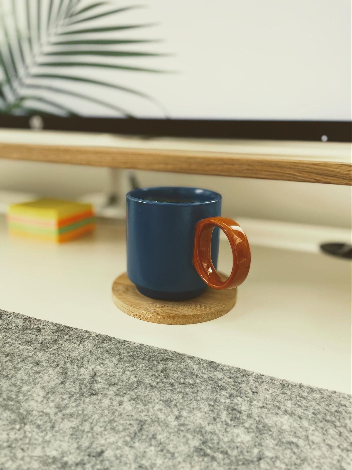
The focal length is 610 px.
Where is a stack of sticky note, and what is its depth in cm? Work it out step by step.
Location: (50, 219)
Edges: (7, 219), (93, 220)
Apparent span = sqrt((93 - 7)**2 + (220 - 219)**2) = 86 px
Actual span ~ 10.3 cm
Depth = focal length * actual span / apparent span = 610 * 10.3 / 86 = 73.1 cm
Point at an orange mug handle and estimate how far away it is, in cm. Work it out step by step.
Location: (206, 254)
Edges: (212, 217), (229, 288)
Apparent span = sqrt((229 - 212)**2 + (288 - 217)**2) = 73 px
Actual span ~ 5.9 cm
Depth = focal length * actual span / apparent span = 610 * 5.9 / 73 = 49.3 cm
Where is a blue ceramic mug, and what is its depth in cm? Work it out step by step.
Location: (180, 242)
Edges: (127, 212), (244, 278)
Apparent span = sqrt((244 - 127)**2 + (278 - 212)**2) = 134 px
Actual span ~ 11.2 cm
Depth = focal length * actual span / apparent span = 610 * 11.2 / 134 = 51.0 cm
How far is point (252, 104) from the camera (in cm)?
68.8
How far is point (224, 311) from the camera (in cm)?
52.5
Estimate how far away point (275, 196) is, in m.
0.784
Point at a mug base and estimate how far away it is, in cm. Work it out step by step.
Location: (169, 294)
Edges: (137, 290), (202, 293)
Apparent span = sqrt((202 - 137)**2 + (293 - 290)**2) = 65 px
Actual span ~ 5.6 cm
Depth = focal length * actual span / apparent span = 610 * 5.6 / 65 = 52.6 cm
